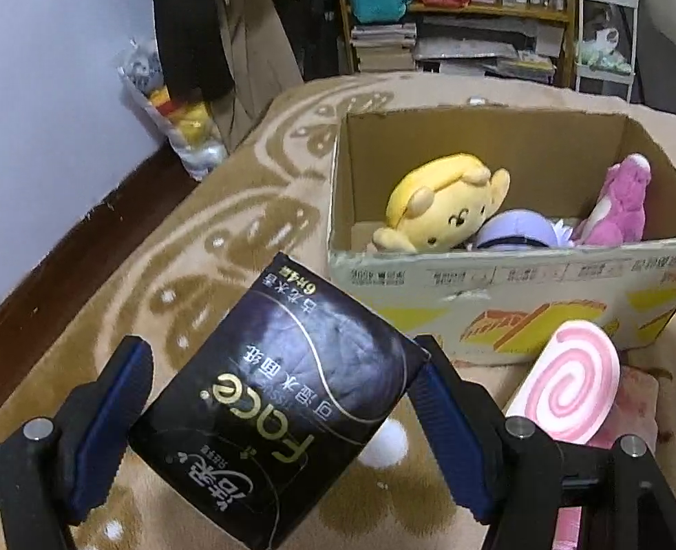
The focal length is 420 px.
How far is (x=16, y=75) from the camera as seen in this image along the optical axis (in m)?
0.712

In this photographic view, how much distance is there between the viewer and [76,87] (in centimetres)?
88.8

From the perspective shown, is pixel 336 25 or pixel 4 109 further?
pixel 336 25

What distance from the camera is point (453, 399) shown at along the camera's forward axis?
87 mm

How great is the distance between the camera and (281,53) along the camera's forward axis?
1.087 meters

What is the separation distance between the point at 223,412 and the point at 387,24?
1.228m

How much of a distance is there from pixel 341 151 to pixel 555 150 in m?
0.178

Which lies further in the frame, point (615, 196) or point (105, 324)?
point (105, 324)

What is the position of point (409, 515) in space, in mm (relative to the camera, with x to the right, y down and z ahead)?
(43, 132, 205)

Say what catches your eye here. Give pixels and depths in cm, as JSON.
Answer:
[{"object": "rug", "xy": [216, 222], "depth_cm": 40.8}, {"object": "lavender plush", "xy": [519, 229], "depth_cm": 27.9}, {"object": "pink plush", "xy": [622, 212], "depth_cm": 24.6}, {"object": "black tissue pack", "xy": [278, 419], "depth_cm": 9.1}, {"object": "cardboard box", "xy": [519, 274], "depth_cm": 19.7}, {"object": "pink swirl cushion", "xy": [571, 381], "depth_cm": 19.8}]

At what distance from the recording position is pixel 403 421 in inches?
9.81

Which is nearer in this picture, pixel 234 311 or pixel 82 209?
pixel 234 311

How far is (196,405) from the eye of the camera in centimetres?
9.0

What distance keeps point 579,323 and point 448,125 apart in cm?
16.7

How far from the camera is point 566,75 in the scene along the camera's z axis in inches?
40.69

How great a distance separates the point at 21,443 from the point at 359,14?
1.238 meters

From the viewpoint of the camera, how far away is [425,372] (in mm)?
98

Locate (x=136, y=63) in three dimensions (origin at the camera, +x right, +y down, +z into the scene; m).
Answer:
(-0.543, -0.577, 0.967)
